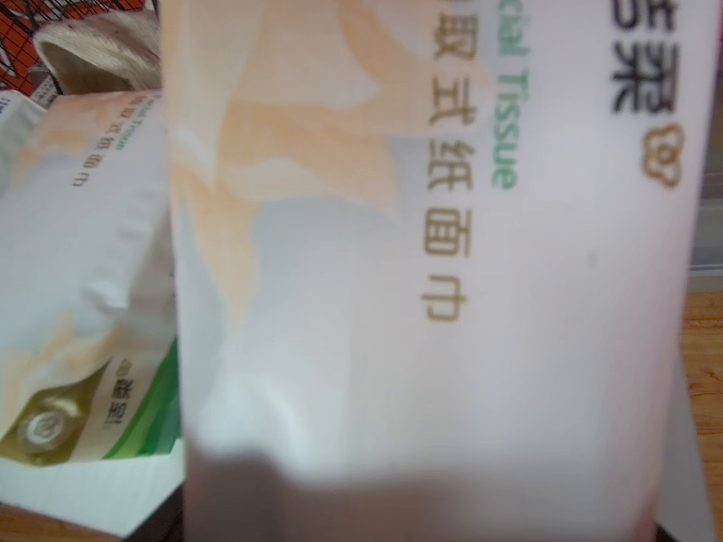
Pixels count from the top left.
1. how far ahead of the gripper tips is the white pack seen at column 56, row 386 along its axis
0.008 m.
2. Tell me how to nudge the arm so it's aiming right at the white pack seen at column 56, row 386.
0.103 m left / 0.010 m up.
